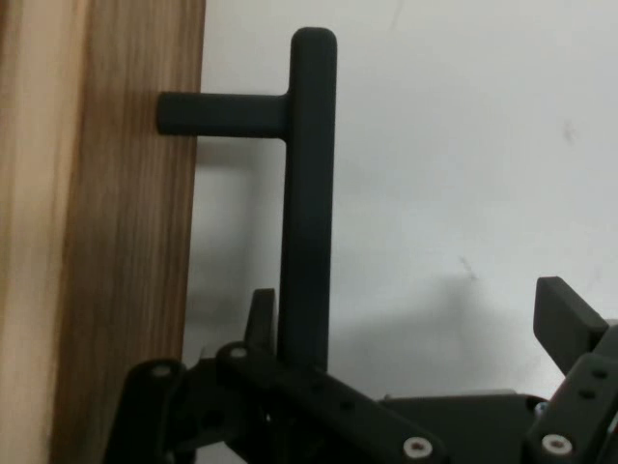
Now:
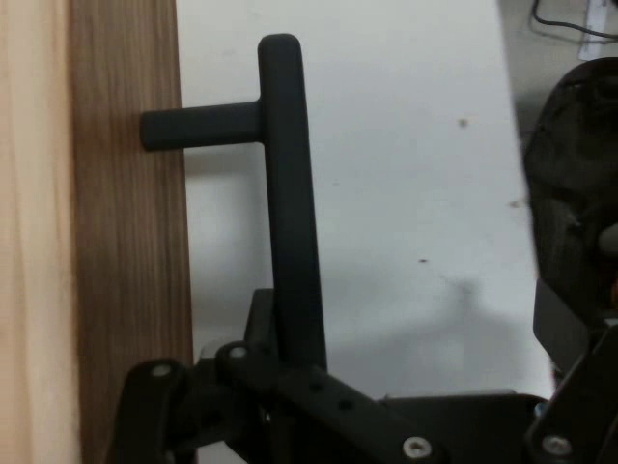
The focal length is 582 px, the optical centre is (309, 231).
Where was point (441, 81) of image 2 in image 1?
out of view
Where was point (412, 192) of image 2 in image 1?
out of view
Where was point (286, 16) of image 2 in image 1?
out of view
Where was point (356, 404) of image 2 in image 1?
on the gripper
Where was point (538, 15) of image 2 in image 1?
out of view
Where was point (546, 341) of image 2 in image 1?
on the gripper
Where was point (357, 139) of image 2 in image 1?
out of view
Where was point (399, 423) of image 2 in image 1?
on the gripper
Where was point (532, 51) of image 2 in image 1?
out of view
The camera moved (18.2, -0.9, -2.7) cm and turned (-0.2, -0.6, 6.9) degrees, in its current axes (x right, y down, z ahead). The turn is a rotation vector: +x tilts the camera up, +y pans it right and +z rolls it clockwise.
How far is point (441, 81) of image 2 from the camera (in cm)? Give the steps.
Same point in image 1: out of view, so can't triangulate
Estimated depth ≈ 25.7 cm
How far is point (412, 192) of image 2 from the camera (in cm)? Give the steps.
Same point in image 1: out of view, so can't triangulate
Estimated depth ≈ 25.1 cm
